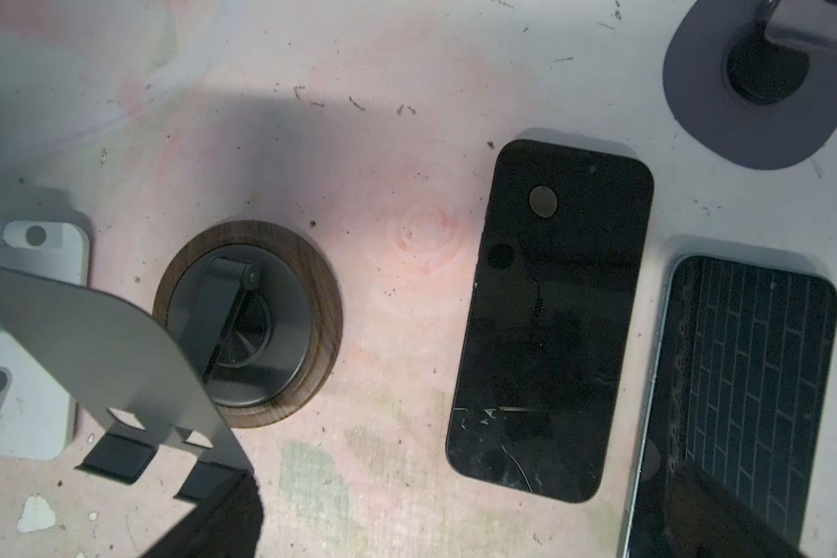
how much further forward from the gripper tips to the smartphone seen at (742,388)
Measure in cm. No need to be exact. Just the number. 8
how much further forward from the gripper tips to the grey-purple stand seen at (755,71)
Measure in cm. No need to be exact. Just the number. 14
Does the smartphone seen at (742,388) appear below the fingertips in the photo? no
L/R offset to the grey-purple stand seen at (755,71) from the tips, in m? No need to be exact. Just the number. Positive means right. 0.14
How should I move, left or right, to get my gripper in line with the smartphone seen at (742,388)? right
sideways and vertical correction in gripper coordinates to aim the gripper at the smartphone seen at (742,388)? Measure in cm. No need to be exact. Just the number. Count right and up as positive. [13, -5]
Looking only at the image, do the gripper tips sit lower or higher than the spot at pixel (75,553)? higher
